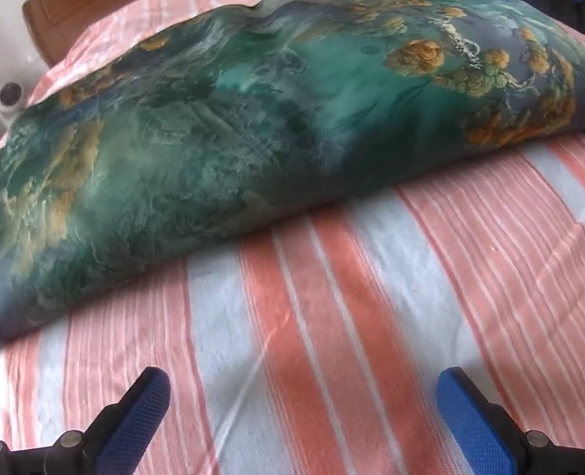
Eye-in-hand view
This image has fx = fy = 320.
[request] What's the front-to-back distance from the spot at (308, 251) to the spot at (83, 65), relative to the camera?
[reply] Approximately 71.1 cm
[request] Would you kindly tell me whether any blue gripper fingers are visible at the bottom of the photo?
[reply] Yes, blue gripper fingers are visible there.
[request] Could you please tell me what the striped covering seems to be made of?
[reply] Woven fabric
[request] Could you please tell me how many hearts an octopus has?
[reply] Three hearts
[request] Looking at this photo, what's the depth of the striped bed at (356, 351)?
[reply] Approximately 12.6 cm
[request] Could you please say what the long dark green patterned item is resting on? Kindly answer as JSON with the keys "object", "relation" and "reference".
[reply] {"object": "long dark green patterned item", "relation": "on", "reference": "striped fabric"}
